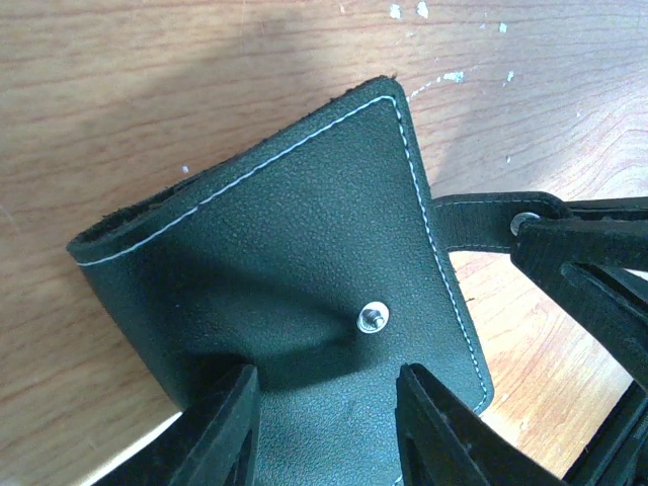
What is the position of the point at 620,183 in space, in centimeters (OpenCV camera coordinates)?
(18.1, -3.7, 23.7)

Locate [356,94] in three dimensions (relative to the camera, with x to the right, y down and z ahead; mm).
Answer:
(7, -29, 76)

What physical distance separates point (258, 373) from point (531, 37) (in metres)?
0.166

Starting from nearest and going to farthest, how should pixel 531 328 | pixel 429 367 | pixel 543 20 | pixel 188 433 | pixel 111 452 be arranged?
1. pixel 188 433
2. pixel 111 452
3. pixel 429 367
4. pixel 543 20
5. pixel 531 328

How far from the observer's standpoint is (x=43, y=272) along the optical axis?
2.99 inches

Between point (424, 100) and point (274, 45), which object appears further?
point (424, 100)

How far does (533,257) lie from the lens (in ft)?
0.375

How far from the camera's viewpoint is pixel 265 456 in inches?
3.71

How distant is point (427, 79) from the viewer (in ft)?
0.423

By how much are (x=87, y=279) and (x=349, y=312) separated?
56 millimetres

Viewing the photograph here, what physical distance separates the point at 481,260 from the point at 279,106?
107 mm

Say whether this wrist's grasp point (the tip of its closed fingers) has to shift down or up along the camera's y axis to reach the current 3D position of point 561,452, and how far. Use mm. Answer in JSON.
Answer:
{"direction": "down", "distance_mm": 97}

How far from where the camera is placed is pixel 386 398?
10.8 cm

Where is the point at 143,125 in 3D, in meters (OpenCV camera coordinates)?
(-0.037, -0.025, 0.082)

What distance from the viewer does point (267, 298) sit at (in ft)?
0.275

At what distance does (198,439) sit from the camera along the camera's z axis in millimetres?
61

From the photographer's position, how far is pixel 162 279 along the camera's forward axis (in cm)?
7.2

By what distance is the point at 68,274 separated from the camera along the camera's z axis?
7.8 cm

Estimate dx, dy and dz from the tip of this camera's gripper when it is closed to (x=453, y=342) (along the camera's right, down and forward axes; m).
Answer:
(0.036, -0.007, 0.017)

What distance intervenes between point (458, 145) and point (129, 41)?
109mm

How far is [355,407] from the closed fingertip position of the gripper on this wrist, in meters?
0.015

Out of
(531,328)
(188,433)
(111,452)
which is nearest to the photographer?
(188,433)

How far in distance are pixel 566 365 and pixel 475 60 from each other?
18.7 centimetres

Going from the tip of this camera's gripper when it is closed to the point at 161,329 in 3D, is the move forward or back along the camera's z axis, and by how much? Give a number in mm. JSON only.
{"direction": "back", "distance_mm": 19}

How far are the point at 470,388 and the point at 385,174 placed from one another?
3.01 inches

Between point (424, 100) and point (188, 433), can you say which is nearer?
point (188, 433)

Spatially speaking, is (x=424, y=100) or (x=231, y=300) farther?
(x=424, y=100)
